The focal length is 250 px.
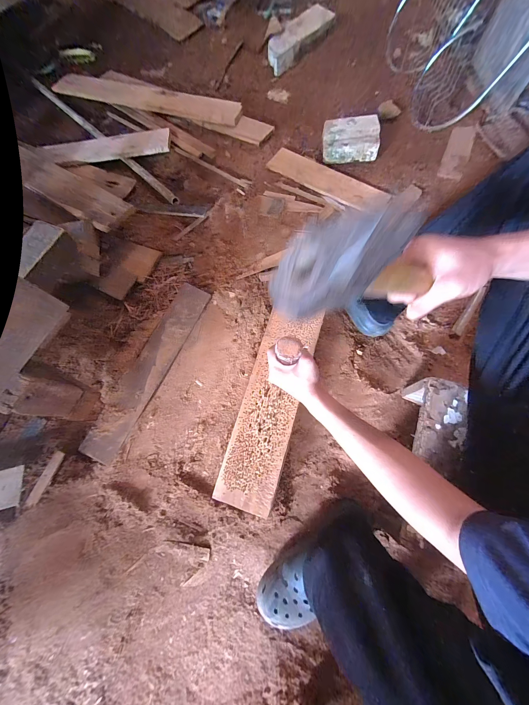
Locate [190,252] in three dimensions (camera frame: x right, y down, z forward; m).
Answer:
(-0.229, -0.309, 0.784)

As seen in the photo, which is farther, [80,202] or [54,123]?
[54,123]

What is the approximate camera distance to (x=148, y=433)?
1.991 feet

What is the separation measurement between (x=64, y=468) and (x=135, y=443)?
0.166m

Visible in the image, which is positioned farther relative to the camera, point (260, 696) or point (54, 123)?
point (54, 123)

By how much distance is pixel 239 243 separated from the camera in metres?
0.790

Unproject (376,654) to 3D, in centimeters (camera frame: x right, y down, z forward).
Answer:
(13.6, 36.5, 30.7)

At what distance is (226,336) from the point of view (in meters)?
0.683

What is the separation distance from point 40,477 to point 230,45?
1.668 metres

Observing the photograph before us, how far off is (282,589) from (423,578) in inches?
9.31

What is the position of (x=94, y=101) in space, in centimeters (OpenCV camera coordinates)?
(-66.5, -98.1, 99.3)

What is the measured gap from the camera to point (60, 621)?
20.32 inches

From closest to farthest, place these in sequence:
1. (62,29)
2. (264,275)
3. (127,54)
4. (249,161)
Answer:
(264,275) < (249,161) < (62,29) < (127,54)

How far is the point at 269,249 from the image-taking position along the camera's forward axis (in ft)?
2.519

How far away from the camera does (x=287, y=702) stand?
17.34 inches

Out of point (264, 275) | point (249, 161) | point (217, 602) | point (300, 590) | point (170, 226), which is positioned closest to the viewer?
point (300, 590)

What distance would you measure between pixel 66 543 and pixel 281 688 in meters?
0.507

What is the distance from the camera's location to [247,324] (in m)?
0.679

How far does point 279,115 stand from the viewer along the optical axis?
1.083 m

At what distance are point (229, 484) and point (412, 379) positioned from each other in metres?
0.492

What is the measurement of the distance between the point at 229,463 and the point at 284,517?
0.558 ft

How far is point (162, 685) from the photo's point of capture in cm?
48.9
